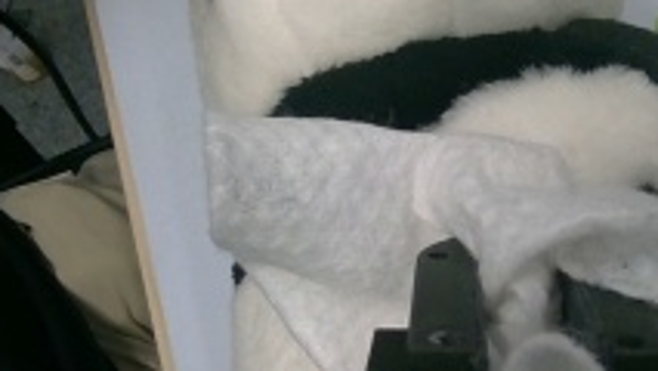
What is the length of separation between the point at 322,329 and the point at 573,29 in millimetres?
90

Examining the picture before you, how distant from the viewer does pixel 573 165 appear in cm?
11.8

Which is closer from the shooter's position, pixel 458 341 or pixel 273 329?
pixel 458 341

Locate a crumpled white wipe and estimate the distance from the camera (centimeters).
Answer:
(347,205), 12.0 centimeters

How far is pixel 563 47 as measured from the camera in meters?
0.147

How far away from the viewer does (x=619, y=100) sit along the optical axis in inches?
5.37

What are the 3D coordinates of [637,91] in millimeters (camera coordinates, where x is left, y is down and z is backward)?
(-66, -21, -137)

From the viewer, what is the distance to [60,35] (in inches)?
52.40

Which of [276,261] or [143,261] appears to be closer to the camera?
[276,261]

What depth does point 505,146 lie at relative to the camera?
114 millimetres

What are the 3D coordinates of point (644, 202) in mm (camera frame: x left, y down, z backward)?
(-45, 2, -90)

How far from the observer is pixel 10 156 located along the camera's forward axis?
60.5cm

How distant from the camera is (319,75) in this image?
16.0 centimetres

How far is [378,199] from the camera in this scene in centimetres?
12.1

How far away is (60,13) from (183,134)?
3.823ft

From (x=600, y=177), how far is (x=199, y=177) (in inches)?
7.80

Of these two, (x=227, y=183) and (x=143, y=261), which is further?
(x=143, y=261)

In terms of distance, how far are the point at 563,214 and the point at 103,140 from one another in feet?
1.728
